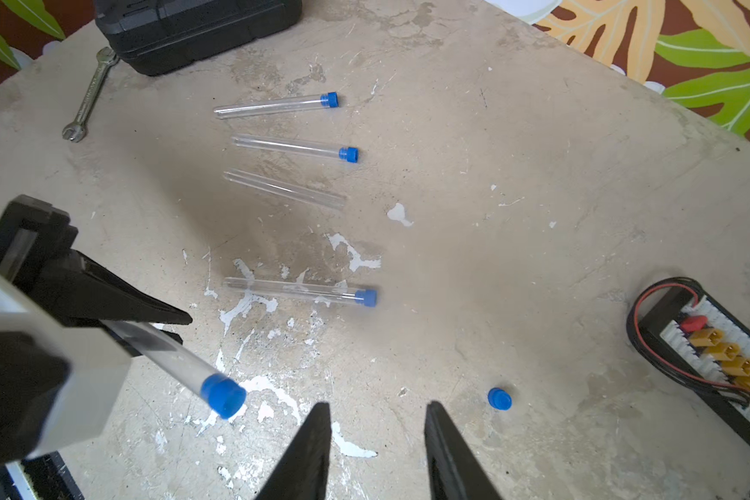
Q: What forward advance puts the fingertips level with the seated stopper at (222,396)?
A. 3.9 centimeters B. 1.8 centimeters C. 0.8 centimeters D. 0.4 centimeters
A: A.
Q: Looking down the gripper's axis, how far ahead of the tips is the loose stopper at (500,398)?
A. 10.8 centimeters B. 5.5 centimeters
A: A.
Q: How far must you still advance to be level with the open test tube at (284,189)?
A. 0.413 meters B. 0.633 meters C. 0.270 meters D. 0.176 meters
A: C.
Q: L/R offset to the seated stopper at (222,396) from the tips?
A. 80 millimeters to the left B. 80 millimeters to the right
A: A.
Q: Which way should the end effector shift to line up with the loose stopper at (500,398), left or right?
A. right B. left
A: A.
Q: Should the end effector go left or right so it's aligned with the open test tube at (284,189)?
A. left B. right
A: A.
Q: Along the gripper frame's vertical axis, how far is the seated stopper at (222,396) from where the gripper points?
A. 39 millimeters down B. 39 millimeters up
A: A.
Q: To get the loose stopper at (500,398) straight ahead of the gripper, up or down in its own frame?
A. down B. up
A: A.
